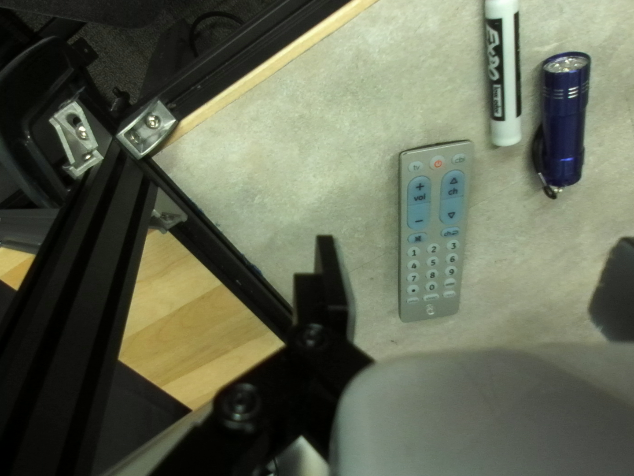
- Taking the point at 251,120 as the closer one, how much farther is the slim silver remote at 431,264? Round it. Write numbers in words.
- Seven centimetres.
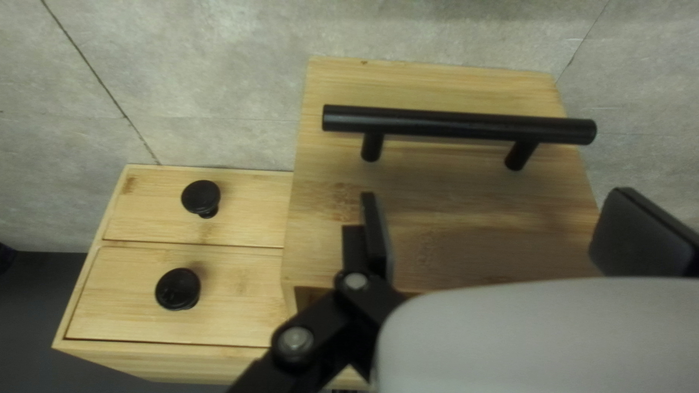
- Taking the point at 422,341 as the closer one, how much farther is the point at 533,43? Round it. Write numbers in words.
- Sixteen centimetres.
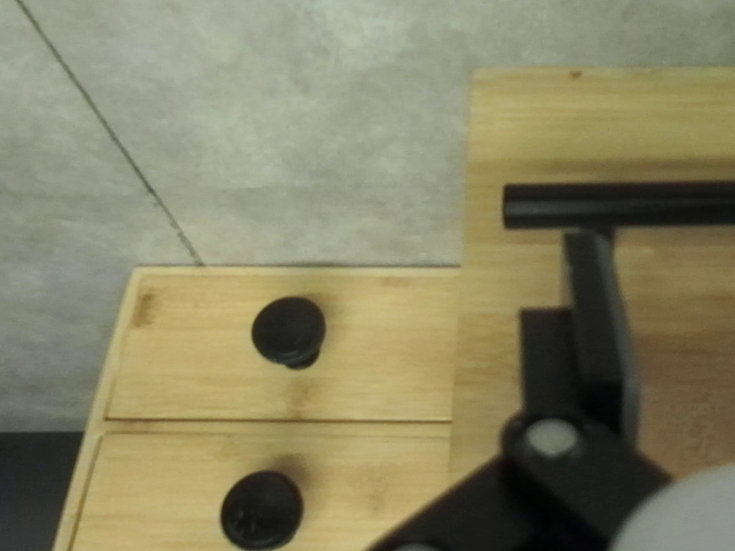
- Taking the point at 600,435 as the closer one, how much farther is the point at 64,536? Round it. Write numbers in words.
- Twenty-nine centimetres.
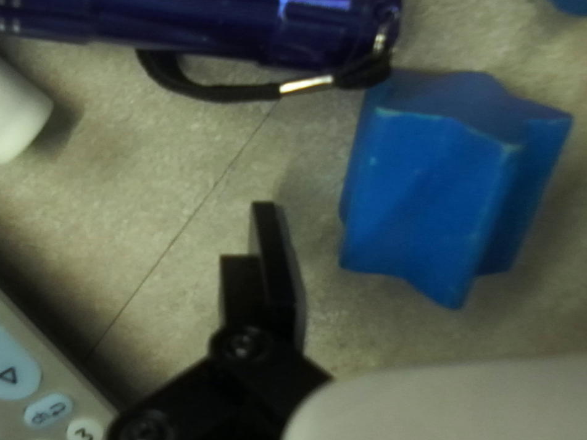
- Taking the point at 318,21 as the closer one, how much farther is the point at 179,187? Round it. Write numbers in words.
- Four centimetres.
